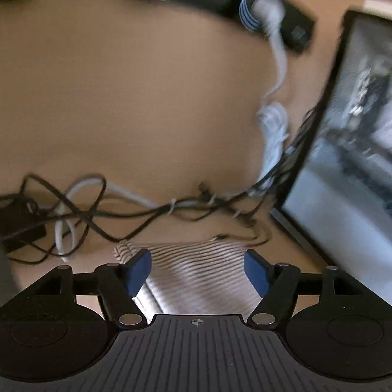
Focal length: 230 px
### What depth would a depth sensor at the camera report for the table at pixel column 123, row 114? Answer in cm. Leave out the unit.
24.6

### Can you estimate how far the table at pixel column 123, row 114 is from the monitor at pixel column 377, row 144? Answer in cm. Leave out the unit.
33.3

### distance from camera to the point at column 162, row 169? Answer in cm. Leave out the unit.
32.0

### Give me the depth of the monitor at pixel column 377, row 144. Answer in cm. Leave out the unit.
22.4

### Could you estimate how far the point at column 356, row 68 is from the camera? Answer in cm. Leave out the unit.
21.9

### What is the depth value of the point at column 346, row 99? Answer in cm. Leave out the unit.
24.9

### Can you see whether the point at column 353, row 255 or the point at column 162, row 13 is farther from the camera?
point at column 353, row 255

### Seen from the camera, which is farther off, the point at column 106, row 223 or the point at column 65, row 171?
point at column 106, row 223

